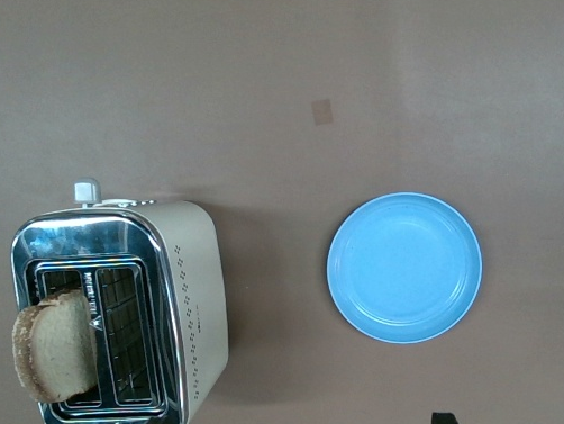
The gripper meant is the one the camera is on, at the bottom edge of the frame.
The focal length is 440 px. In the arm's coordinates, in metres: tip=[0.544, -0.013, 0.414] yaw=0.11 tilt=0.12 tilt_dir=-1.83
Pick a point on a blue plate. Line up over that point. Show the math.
Blue plate: at (405, 253)
Going straight down, the gripper lands at: (337, 244)
Offset right in the image: about 0.087 m
Offset up in the image: about -0.015 m
Image right, in the arm's axes = (cos(yaw), sin(yaw)) = (cos(0.11), sin(0.11)) = (0.994, 0.110)
Image up, in the arm's axes = (-sin(yaw), cos(yaw)) = (-0.110, 0.994)
Move = offset right * image right + offset up * image up = 0.087 * (0.994, 0.110) + (-0.015) * (-0.110, 0.994) = (0.088, -0.005) m
Goal = tip + move = (0.544, -0.013) + (0.088, -0.005) = (0.632, -0.018) m
Distance to move = sqrt(0.088^2 + (-0.005)^2) = 0.088 m
Lined up to begin with (within 0.02 m)? 0.088 >= 0.02, so no
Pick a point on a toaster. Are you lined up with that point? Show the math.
Toaster: at (141, 258)
Going straight down, the gripper lands at: (337, 244)
Offset right in the image: about -0.177 m
Offset up in the image: about 0.019 m, after correcting for the viewing angle (in raw pixels, the point is below the landing spot)
Image right, in the arm's axes = (cos(yaw), sin(yaw)) = (cos(0.11), sin(0.11)) = (0.994, 0.110)
Image up, in the arm's axes = (-sin(yaw), cos(yaw)) = (-0.110, 0.994)
Move = offset right * image right + offset up * image up = -0.177 * (0.994, 0.110) + 0.019 * (-0.110, 0.994) = (-0.178, -0.001) m
Goal = tip + move = (0.544, -0.013) + (-0.178, -0.001) = (0.366, -0.014) m
Distance to move = sqrt((-0.178)^2 + (-0.001)^2) = 0.178 m
Lined up (within 0.02 m)? 0.178 >= 0.02, so no
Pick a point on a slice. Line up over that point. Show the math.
Slice: at (53, 336)
Going straight down, the gripper lands at: (337, 244)
Offset right in the image: about -0.256 m
Offset up in the image: about -0.049 m
Image right, in the arm's axes = (cos(yaw), sin(yaw)) = (cos(0.11), sin(0.11)) = (0.994, 0.110)
Image up, in the arm's axes = (-sin(yaw), cos(yaw)) = (-0.110, 0.994)
Move = offset right * image right + offset up * image up = -0.256 * (0.994, 0.110) + (-0.049) * (-0.110, 0.994) = (-0.249, -0.077) m
Goal = tip + move = (0.544, -0.013) + (-0.249, -0.077) = (0.295, -0.090) m
Distance to move = sqrt((-0.249)^2 + (-0.077)^2) = 0.261 m
Lined up to begin with (within 0.02 m)? 0.261 >= 0.02, so no
